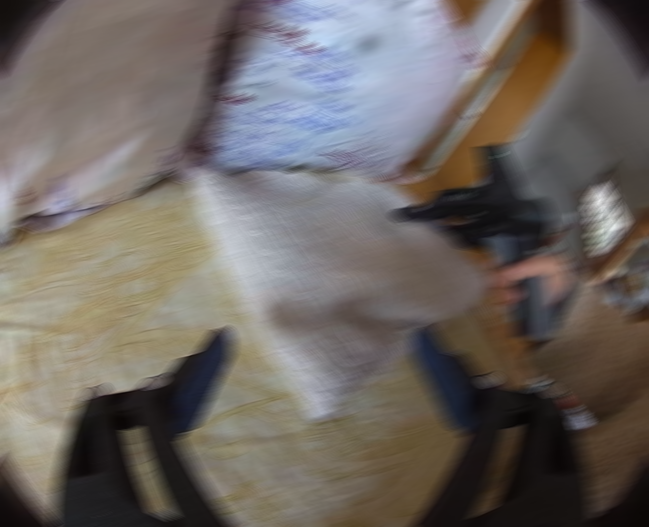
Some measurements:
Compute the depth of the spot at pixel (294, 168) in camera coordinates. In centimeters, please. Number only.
31.3

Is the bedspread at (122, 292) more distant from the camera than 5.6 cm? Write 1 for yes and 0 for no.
1

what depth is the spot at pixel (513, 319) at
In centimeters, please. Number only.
18.2

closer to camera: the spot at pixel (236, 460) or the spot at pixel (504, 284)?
spot at pixel (236, 460)

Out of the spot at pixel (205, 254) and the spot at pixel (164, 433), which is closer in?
spot at pixel (164, 433)

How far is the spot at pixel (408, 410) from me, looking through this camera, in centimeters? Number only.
17.7

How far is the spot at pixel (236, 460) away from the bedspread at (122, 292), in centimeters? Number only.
13.7

